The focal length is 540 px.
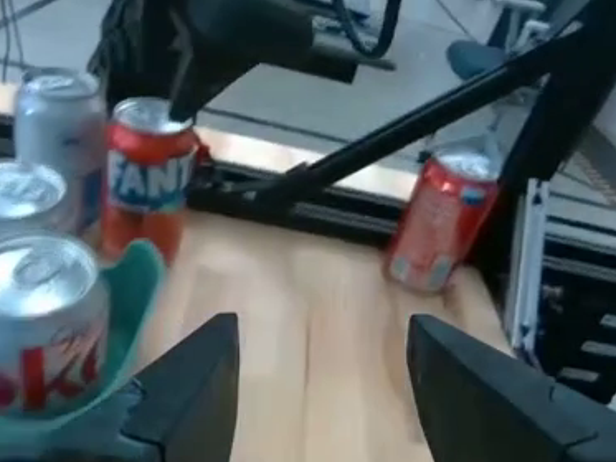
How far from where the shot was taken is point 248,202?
20.18 inches

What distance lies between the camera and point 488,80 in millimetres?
458

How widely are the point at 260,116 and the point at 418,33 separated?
2402 millimetres

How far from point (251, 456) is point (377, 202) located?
0.319 metres

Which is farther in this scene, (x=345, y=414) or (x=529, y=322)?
(x=529, y=322)

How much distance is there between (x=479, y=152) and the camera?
47.7 cm

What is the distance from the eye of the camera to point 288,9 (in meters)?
0.272

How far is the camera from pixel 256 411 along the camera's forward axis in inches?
13.52

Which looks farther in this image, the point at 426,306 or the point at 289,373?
the point at 426,306

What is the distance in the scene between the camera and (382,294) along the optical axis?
0.478 metres

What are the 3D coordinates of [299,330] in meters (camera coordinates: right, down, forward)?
(-0.007, 0.077, 0.414)

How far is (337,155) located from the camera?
498 mm

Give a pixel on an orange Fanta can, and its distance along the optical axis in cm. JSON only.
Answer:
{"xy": [149, 174], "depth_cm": 37.0}

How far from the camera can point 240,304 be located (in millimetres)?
421

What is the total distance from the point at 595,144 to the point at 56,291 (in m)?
4.080

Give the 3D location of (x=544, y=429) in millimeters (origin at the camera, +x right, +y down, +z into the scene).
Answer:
(28, 23, 63)

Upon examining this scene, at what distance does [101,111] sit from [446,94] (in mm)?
287

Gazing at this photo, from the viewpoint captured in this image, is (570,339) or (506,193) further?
(570,339)
